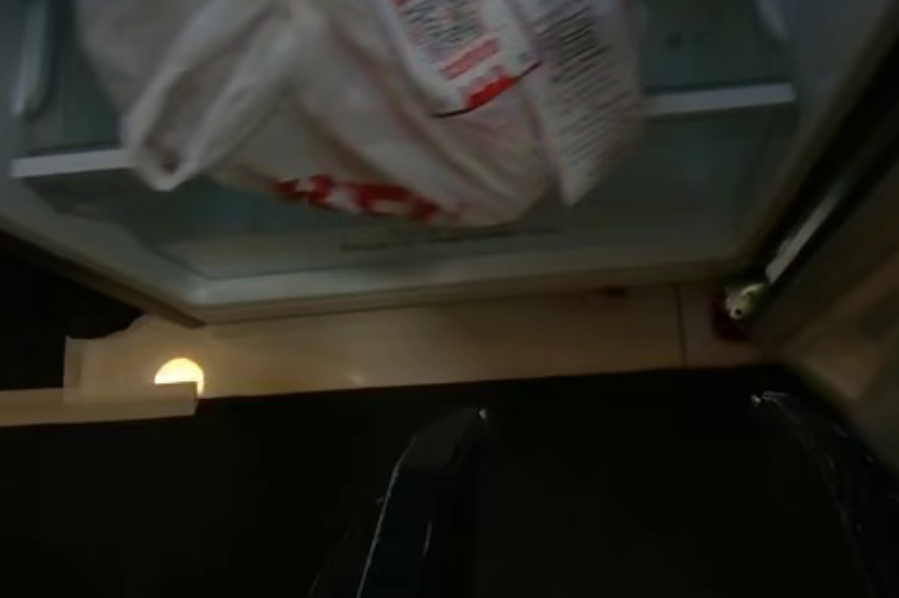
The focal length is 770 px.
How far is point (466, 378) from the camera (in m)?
0.71
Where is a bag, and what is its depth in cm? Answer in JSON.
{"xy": [365, 16], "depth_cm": 28.7}
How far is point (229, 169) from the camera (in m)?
0.35
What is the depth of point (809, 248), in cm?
48.1
